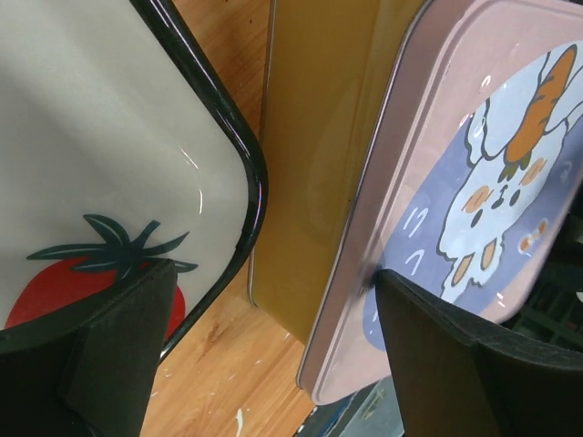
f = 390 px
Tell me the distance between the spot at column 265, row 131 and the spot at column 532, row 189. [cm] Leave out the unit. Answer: 13.5
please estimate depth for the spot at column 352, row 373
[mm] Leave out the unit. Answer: 182
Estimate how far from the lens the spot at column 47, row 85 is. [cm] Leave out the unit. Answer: 9.6
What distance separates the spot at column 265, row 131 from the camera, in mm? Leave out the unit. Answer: 157
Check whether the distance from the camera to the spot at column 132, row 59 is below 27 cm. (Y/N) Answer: Y
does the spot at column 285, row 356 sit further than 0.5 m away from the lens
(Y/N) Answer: N
